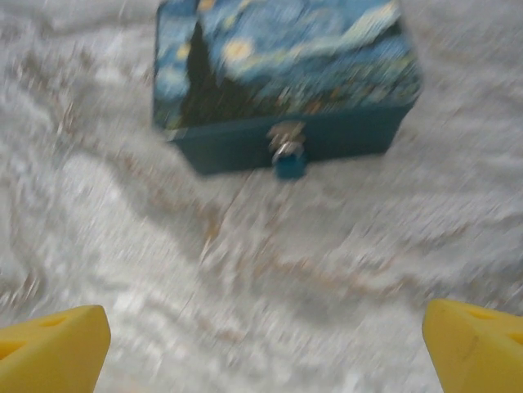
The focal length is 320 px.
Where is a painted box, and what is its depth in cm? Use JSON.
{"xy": [278, 74], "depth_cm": 20.6}
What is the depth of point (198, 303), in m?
0.24
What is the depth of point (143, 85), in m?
0.31
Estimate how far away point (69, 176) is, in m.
0.29
